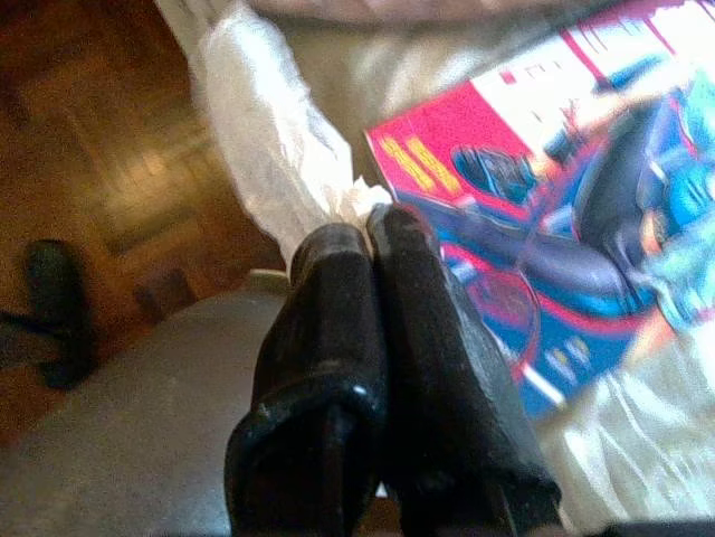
Determine whether the surface at (528, 29) or the crumpled white sheet at (268, 134) is closer to the camera.

crumpled white sheet at (268, 134)

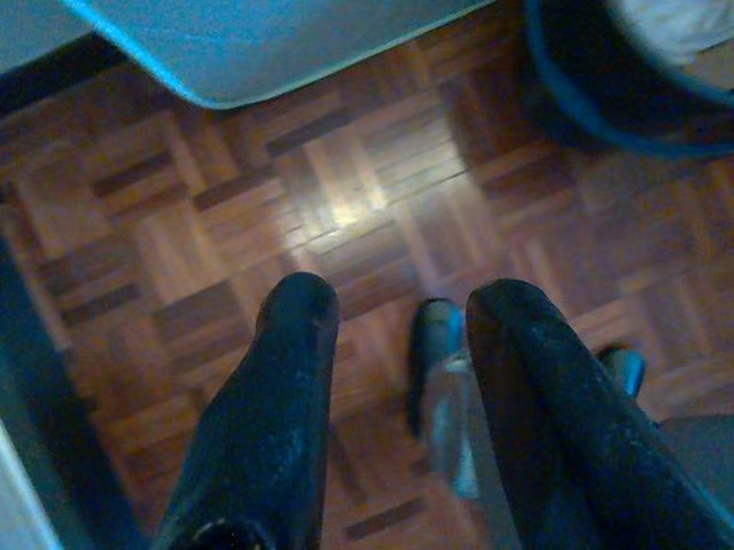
Determine whether the parquet floor at (173, 206) or the surface at (700, 54) is closer to the camera.

surface at (700, 54)

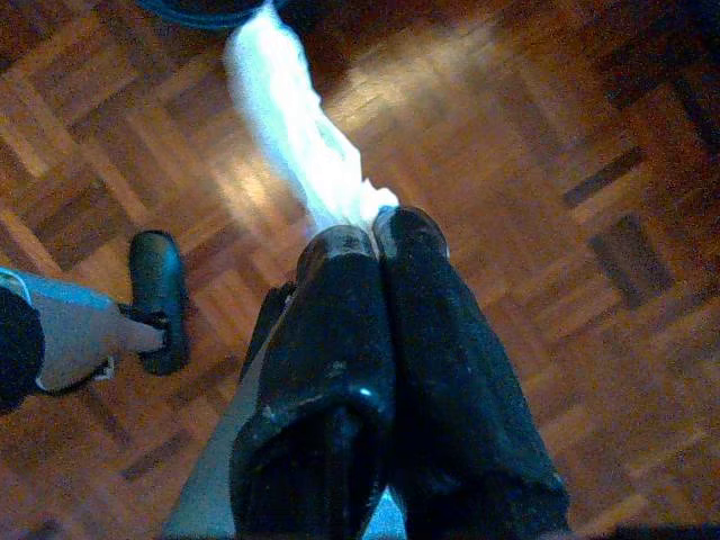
Determine whether the surface at (30, 519) or the crumpled white tissue at (295, 129) is closer to the camera.

crumpled white tissue at (295, 129)

